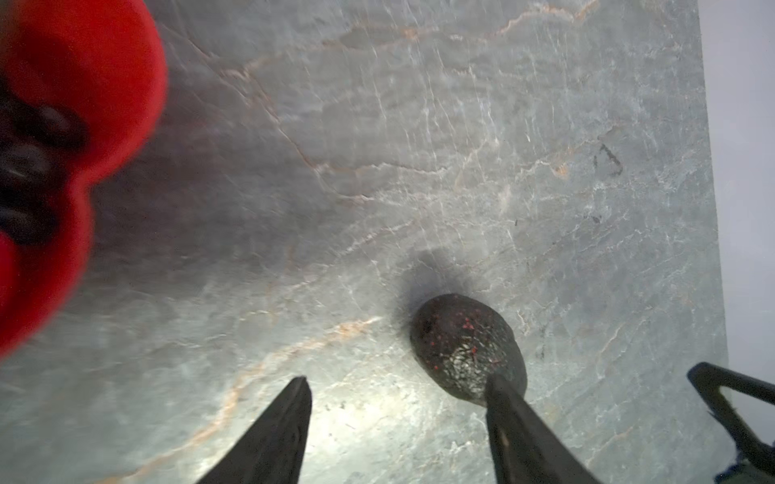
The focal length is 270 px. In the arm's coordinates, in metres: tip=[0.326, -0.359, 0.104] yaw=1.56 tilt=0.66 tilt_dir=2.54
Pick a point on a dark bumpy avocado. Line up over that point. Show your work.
Dark bumpy avocado: pixel (461, 336)
Where the gripper would land: (331, 331)
Error right in the image ≈ 0.062 m
Error up in the image ≈ 0.003 m
Image right, in the arm's axes = (cos(yaw), sin(yaw)) = (cos(1.56), sin(1.56)) = (0.011, 1.000)
Image up, in the arm's axes = (-sin(yaw), cos(yaw)) = (-1.000, 0.011)
Move = error right · image right + error up · image up = 0.062 · (0.011, 1.000) + 0.003 · (-1.000, 0.011) = (-0.002, 0.062) m
New position = tip + move = (0.326, -0.359) + (-0.002, 0.062) = (0.324, -0.297) m
Length of the move = √((-0.002)² + 0.062²) = 0.062 m
Already lined up (within 0.02 m)? 0.062 ≥ 0.02, so no
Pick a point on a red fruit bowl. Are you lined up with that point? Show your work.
Red fruit bowl: pixel (84, 56)
Where the gripper would land: (331, 331)
Error right in the image ≈ -0.116 m
Error up in the image ≈ 0.130 m
Image right, in the arm's axes = (cos(yaw), sin(yaw)) = (cos(1.56), sin(1.56)) = (0.011, 1.000)
Image up, in the arm's axes = (-sin(yaw), cos(yaw)) = (-1.000, 0.011)
Move = error right · image right + error up · image up = -0.116 · (0.011, 1.000) + 0.130 · (-1.000, 0.011) = (-0.131, -0.115) m
New position = tip + move = (0.326, -0.359) + (-0.131, -0.115) = (0.195, -0.474) m
Length of the move = √((-0.131)² + (-0.115)²) = 0.174 m
Lined up (within 0.02 m)? 0.174 ≥ 0.02, so no
